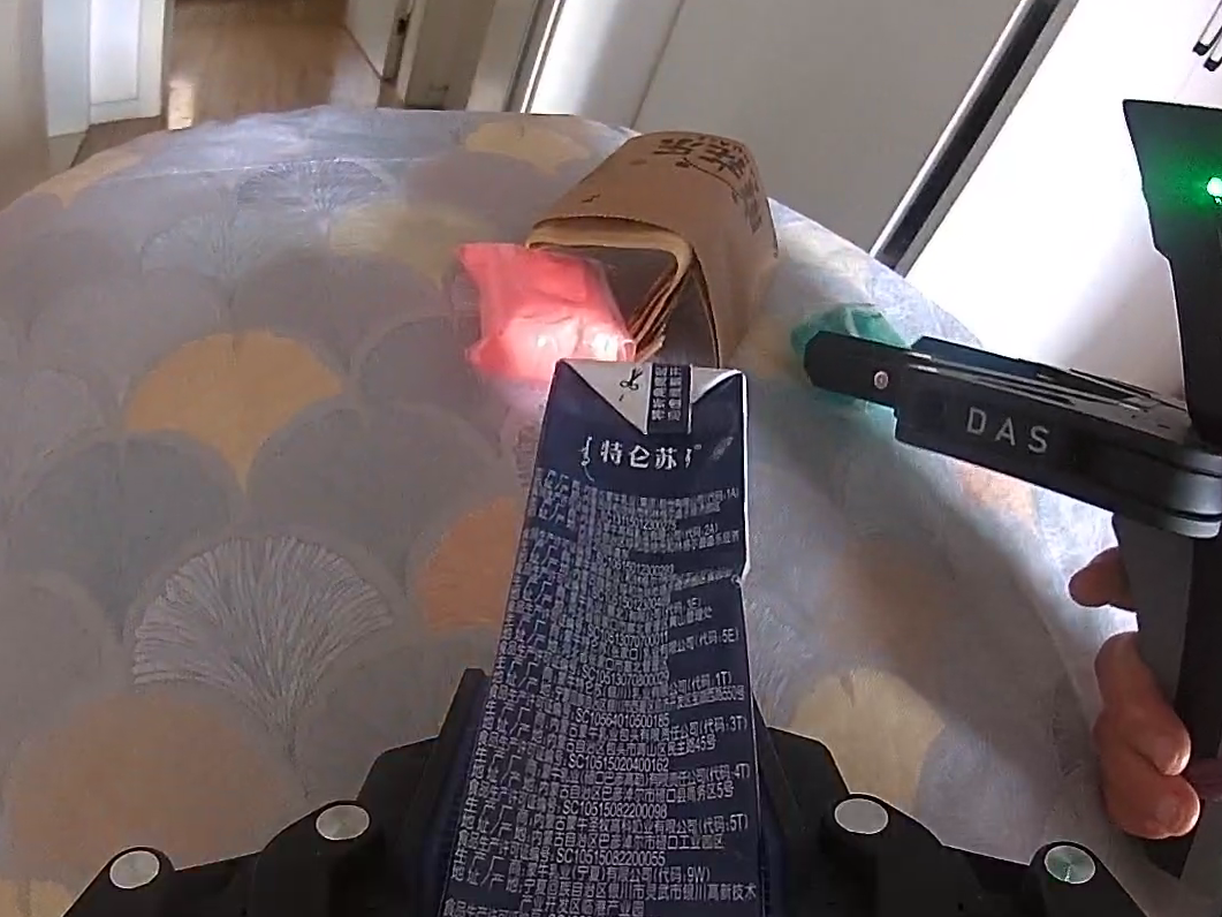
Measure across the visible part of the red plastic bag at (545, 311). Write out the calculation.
Actual size ≈ 3.8 cm
Endpoints: (480, 316), (617, 306)
Size in the image = √((617 - 480)² + (316 - 306)²) = 137 px
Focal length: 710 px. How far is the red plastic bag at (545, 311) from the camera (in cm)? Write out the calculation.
Distance = focal length · actual size / size in the image = 710 · 3.8 / 137 = 19.7 cm
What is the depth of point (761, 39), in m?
0.769
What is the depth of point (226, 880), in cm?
6.9
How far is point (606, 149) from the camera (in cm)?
29.8
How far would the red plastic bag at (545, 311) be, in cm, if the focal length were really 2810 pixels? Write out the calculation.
Distance = focal length · actual size / size in the image = 2810 · 3.8 / 137 = 77.9 cm
